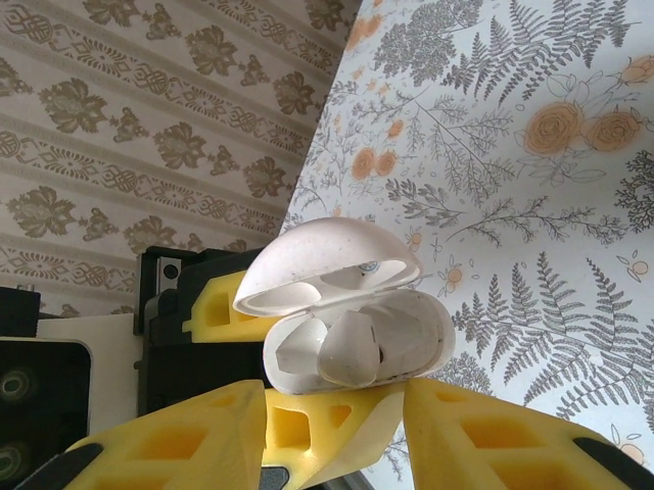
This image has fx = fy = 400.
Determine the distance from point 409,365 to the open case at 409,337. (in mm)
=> About 6 mm apart.
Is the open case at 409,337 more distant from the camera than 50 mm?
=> Yep
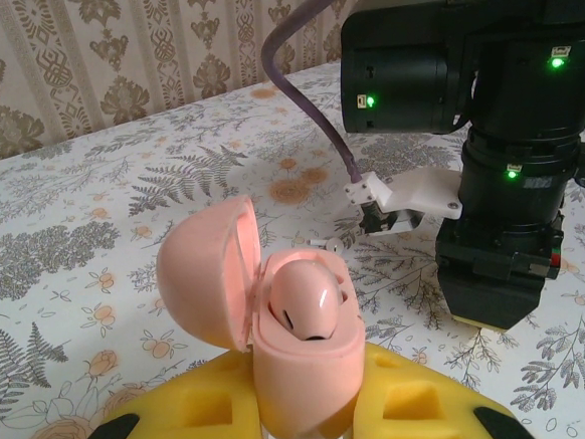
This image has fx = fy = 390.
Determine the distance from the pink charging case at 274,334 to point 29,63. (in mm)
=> About 529 mm apart.
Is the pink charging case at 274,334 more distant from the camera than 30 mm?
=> Yep
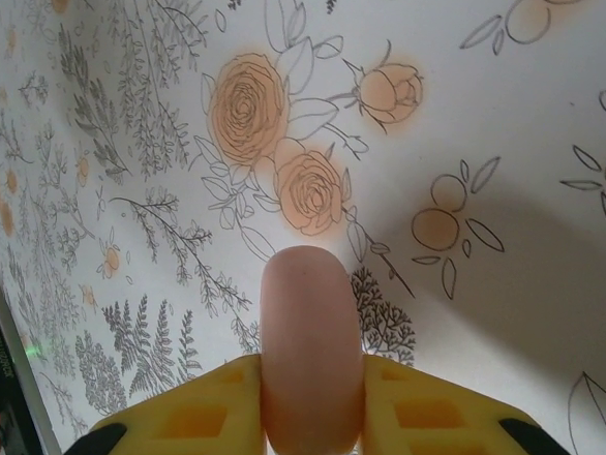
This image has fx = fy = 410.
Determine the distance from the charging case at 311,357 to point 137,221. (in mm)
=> About 154 mm apart.
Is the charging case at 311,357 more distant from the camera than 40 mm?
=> Yep
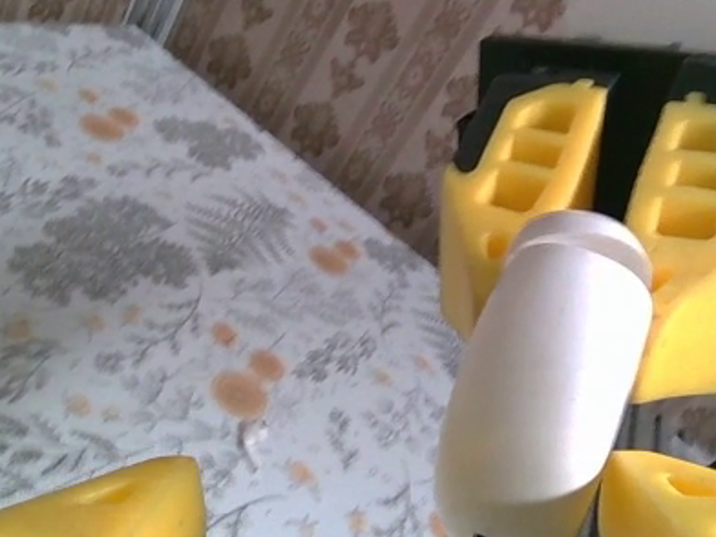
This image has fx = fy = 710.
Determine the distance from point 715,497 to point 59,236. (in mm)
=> About 504 mm apart.
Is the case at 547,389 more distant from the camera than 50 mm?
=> Yep
